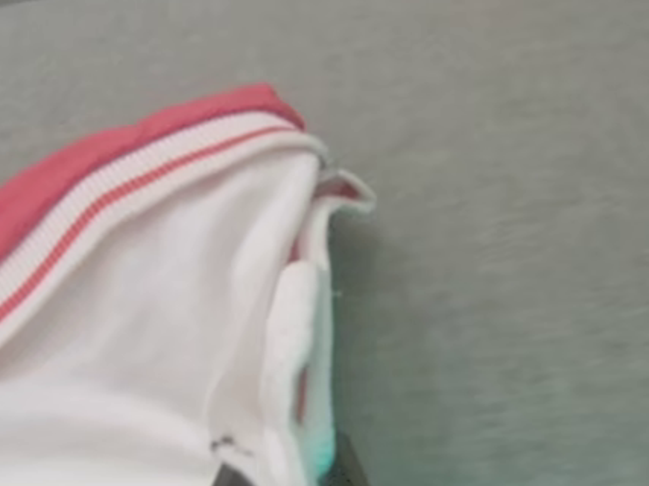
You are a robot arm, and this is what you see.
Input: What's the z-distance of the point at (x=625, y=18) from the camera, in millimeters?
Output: 210
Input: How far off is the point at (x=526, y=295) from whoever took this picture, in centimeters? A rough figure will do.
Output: 13
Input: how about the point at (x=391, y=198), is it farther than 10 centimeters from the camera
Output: yes
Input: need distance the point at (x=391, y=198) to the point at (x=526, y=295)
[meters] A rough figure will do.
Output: 0.04
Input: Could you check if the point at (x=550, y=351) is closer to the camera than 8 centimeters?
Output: no
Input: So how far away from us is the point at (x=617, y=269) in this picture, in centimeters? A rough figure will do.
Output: 14
